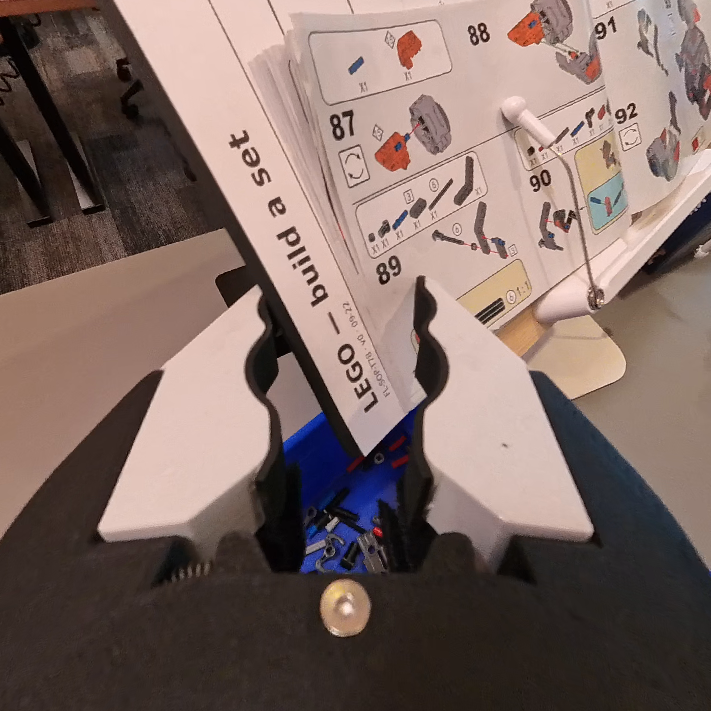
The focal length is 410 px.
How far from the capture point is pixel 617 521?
2.57 inches

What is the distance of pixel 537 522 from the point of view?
65mm

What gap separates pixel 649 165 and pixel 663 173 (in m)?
0.016

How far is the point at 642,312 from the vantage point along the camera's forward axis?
1.401ft

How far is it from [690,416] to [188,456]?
436mm

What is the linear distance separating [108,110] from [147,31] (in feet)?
7.852

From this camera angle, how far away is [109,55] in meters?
2.140

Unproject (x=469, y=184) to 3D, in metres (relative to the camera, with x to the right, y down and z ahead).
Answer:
(0.044, -0.068, 0.155)

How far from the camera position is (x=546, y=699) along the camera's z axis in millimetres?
46

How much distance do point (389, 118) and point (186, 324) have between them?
0.967 ft

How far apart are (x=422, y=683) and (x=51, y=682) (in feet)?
0.129

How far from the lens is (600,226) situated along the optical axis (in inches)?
7.93

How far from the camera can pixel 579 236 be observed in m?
0.193

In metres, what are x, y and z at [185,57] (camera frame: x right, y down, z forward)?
(-0.044, -0.077, 0.098)

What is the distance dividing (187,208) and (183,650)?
174.9 cm

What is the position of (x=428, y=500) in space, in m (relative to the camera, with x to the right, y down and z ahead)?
(0.013, 0.024, 0.074)

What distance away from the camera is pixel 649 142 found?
21.8 centimetres

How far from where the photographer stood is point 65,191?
61.24 inches
